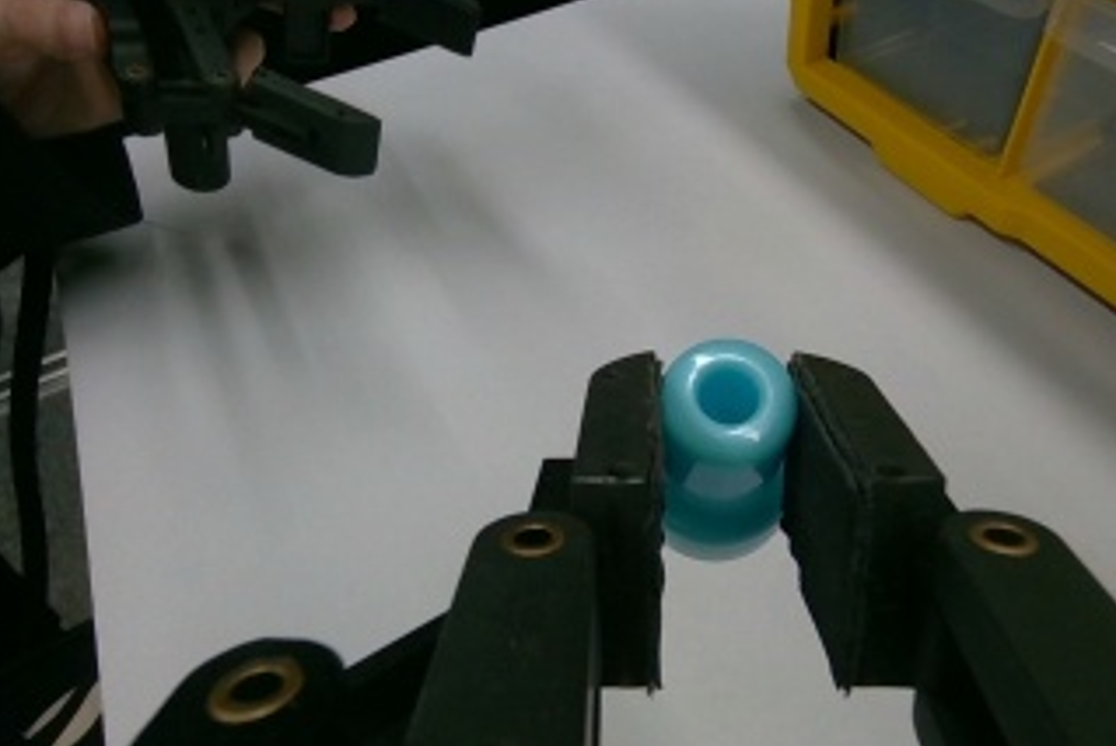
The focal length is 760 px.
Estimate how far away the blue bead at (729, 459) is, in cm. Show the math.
True size ≈ 2.9 cm
Opposite edges: (729, 341), (729, 555)
Apparent size = 555 - 341 = 214 px
Depth = focal length · true size / apparent size = 760 · 2.9 / 214 = 10.3 cm
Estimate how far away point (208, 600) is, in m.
0.24
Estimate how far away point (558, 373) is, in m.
0.30
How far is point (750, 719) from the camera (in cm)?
21.3
